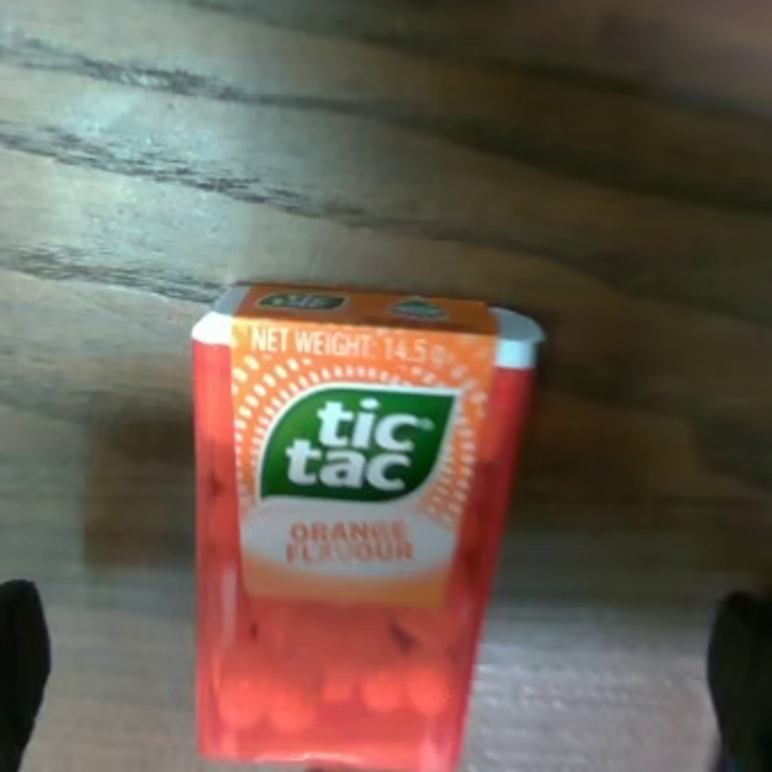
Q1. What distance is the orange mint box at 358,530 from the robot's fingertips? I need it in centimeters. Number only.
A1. 2.0

